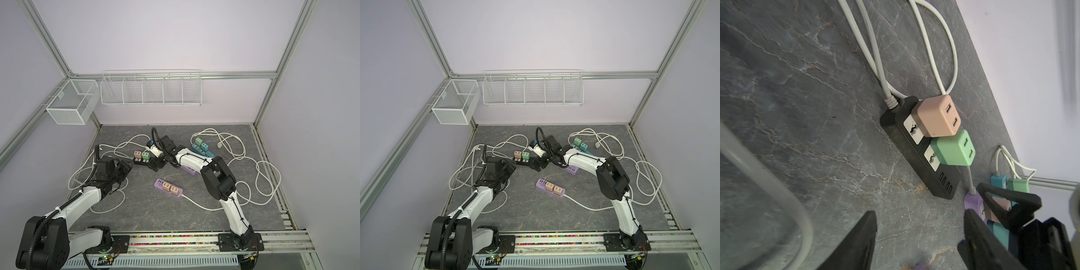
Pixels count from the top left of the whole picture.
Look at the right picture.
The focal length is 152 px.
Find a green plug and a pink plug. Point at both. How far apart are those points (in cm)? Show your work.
Green plug: pixel (954, 150), depth ≈ 18.6 cm
Pink plug: pixel (937, 117), depth ≈ 16.3 cm
Gap in the image plane ≈ 4.3 cm
Depth gap = 18.6 − 16.3 = 2.3 cm
Total distance = √(gap in the image plane² + depth gap²) = √(4.3² + 2.3²) = 4.9 cm
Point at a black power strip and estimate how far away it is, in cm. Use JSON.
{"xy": [934, 177], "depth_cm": 21.3}
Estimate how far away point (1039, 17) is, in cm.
33.6
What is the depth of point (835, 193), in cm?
15.1
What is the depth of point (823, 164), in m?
0.145
